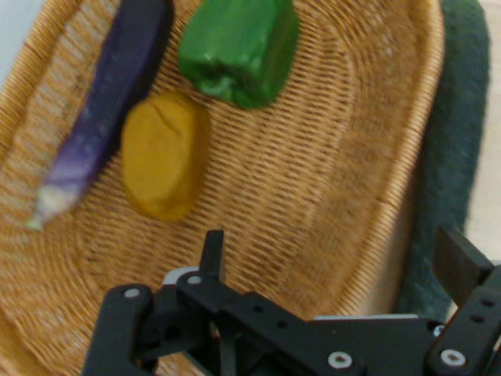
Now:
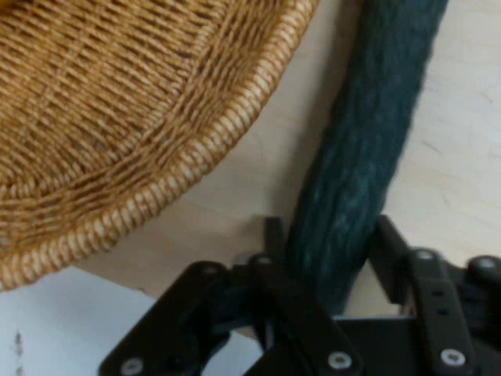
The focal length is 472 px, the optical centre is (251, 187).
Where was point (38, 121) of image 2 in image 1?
hidden
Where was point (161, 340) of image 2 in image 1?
on the gripper
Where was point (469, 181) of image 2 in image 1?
out of view
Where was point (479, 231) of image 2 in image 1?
out of view
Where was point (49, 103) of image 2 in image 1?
hidden
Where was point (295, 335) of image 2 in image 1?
on the gripper
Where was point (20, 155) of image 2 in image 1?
hidden
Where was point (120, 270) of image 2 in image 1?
out of view
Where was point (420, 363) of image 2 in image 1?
on the gripper
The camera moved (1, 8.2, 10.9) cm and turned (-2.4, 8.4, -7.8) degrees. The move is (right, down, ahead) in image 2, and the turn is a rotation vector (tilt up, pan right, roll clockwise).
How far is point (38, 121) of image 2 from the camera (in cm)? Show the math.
Same point in image 1: hidden, so can't triangulate
Depth by eye ≈ 21.8 cm
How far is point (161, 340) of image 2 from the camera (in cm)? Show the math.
Same point in image 1: it moves with the camera, so can't triangulate
Depth by eye ≈ 11.0 cm
